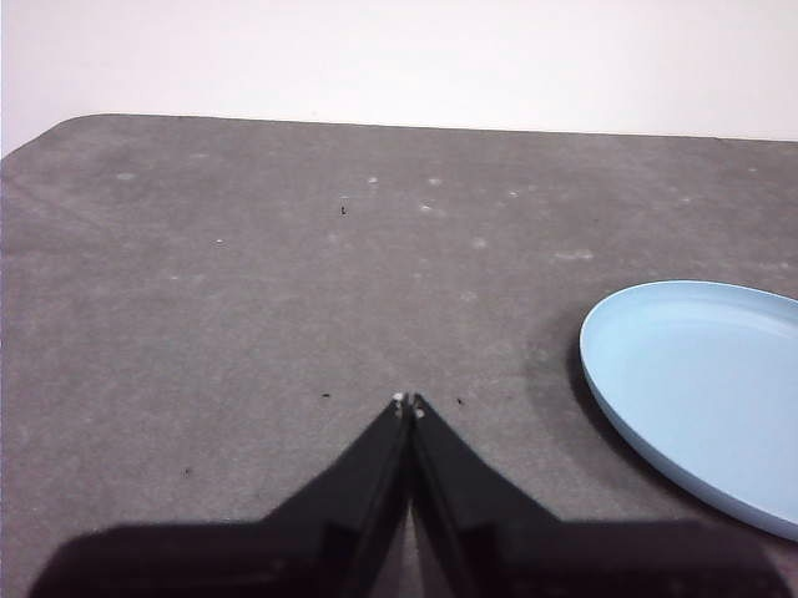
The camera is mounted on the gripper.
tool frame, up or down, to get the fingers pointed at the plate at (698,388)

down

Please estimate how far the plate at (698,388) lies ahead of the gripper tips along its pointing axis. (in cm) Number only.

17.6

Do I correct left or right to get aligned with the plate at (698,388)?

right

